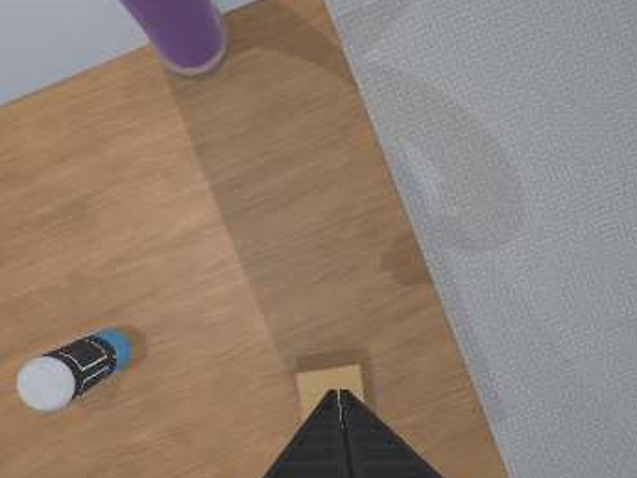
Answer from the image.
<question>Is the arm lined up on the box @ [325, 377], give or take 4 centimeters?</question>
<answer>No.</answer>
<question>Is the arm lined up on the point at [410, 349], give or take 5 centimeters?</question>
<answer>No.</answer>
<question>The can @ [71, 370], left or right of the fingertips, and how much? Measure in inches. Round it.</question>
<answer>10 inches left.</answer>
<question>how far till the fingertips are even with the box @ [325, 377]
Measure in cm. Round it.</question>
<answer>30 centimeters.</answer>
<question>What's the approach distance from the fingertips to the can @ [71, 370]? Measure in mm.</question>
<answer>227 millimeters.</answer>
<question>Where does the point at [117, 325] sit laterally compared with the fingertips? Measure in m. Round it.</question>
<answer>0.26 meters left.</answer>
